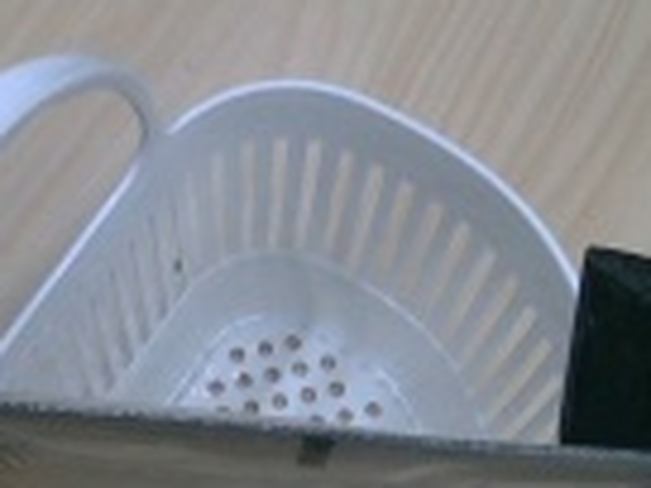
In terms of depth, which comes first from the camera: the basket at x=356, y=117 or point x=639, y=107?
Answer:
the basket at x=356, y=117
how far is it the basket at x=356, y=117 to point x=639, y=107
Measure in centimeters. No need to be exact.
Answer:
17 centimetres
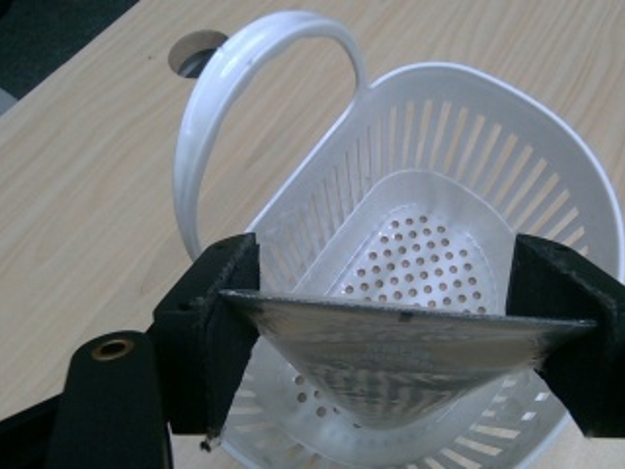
In terms of depth, which comes first from the camera: point x=604, y=42 or point x=301, y=200?
Answer:
point x=301, y=200
how far is it point x=127, y=182 to the basket at x=561, y=137
Measure in centimeters. No need to be exact.
Answer:
25 centimetres
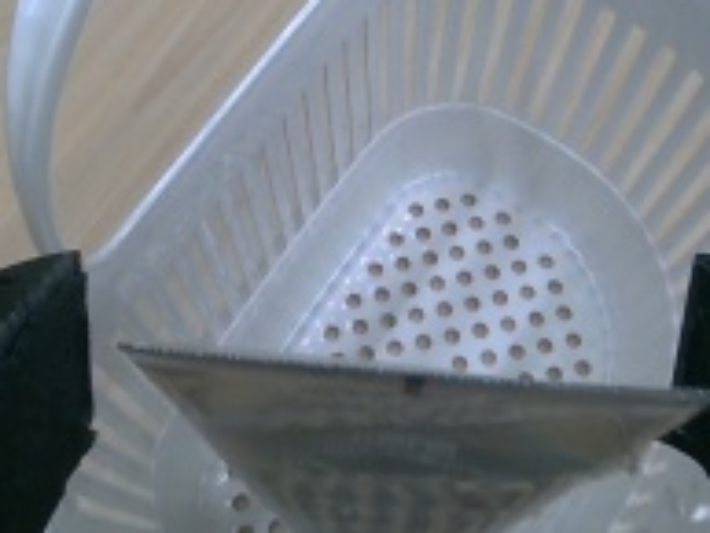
In terms of depth, which comes first from the camera: point x=553, y=9 or point x=104, y=79?
Answer:
point x=553, y=9
how far is it point x=112, y=523 to point x=553, y=9
Measure in centimeters. No need to be exact.
Answer:
15 centimetres
